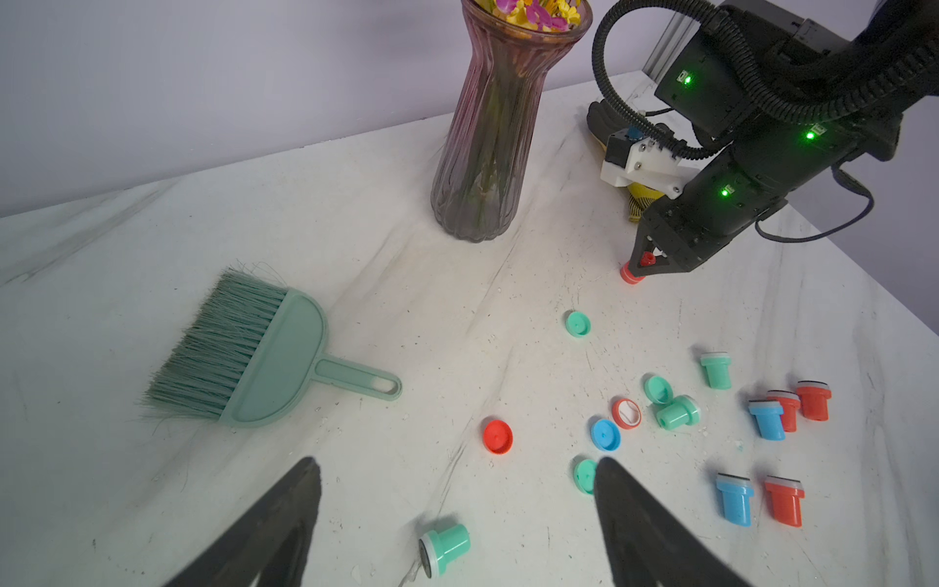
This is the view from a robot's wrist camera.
Which side of the mint-green hand brush @ (264,356) is the loose green cap @ (585,475) not on, left or right?
A: right B: left
-> B: left
If I want to set a napkin beside the mint-green hand brush @ (264,356) on the side facing the loose green cap @ (585,475), which side of the mint-green hand brush @ (264,356) is that in the image, left or right?
A: left B: right
-> B: right
